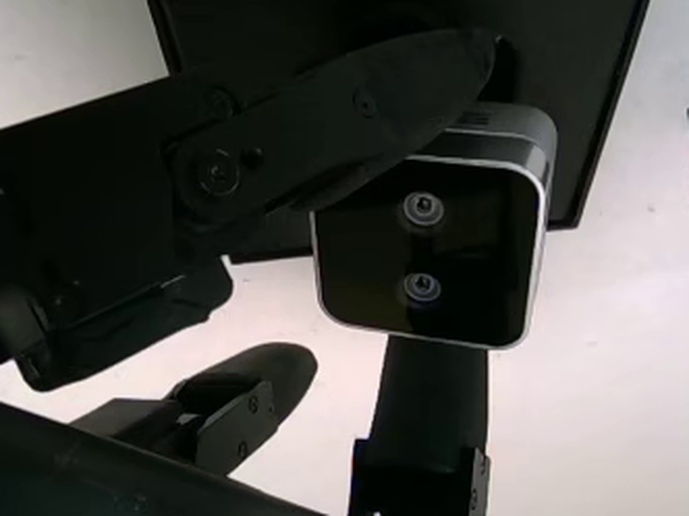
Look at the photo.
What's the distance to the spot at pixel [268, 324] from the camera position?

about 11.7 inches

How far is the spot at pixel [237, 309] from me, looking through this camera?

about 11.3 inches

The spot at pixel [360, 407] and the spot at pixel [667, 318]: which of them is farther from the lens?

the spot at pixel [360, 407]

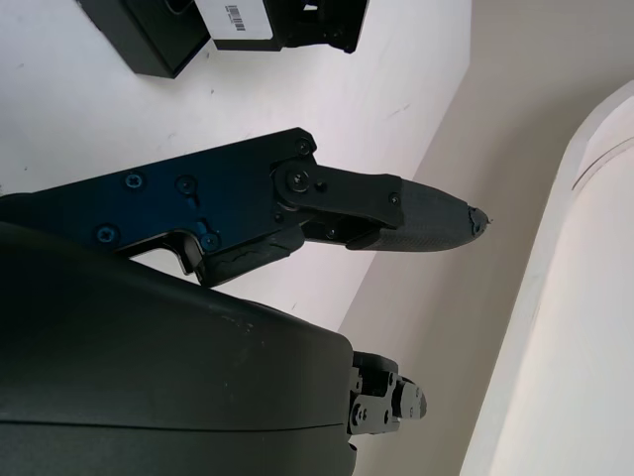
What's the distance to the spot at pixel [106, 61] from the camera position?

about 8.9 inches

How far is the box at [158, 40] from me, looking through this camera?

about 8.1 inches

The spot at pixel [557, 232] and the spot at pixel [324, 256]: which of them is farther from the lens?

the spot at pixel [557, 232]

